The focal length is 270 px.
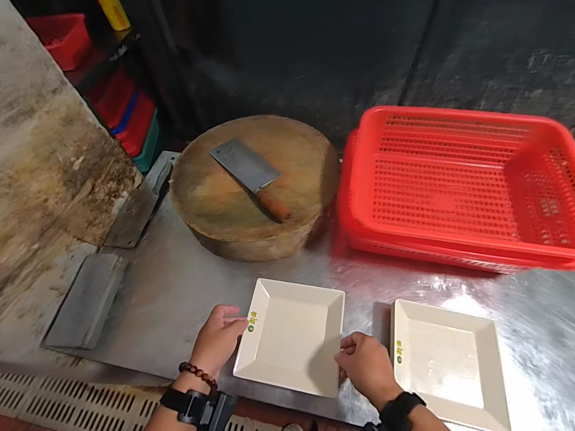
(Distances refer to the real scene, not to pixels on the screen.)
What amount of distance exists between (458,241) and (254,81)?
4.931ft

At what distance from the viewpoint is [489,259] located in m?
0.555

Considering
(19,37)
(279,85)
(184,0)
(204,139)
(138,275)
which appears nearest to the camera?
(19,37)

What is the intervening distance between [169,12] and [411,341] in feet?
5.795

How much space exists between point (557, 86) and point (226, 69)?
66.91 inches

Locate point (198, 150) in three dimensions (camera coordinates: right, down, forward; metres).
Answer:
(-0.236, -0.174, 0.730)

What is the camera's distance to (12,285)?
0.511 metres

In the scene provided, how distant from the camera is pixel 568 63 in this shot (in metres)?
1.216

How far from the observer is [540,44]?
118.6cm

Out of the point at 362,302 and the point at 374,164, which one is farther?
the point at 374,164

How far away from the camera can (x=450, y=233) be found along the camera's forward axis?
1.987 ft

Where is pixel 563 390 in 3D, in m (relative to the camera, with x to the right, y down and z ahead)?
(0.506, 0.321, 0.503)

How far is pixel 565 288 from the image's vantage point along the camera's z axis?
606 mm

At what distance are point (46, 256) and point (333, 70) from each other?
1.504 metres

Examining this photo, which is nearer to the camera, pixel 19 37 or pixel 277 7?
pixel 19 37

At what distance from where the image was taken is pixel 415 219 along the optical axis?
638 millimetres

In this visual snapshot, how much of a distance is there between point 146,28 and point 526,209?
6.316 feet

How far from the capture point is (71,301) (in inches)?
23.54

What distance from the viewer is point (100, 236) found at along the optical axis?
71.1 cm

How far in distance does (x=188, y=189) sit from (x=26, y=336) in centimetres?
43.0

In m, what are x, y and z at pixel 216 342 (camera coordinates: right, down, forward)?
(-0.109, 0.196, 0.424)

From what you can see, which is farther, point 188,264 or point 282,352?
point 188,264

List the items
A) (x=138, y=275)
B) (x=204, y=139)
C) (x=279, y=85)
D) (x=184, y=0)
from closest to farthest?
(x=138, y=275)
(x=204, y=139)
(x=184, y=0)
(x=279, y=85)
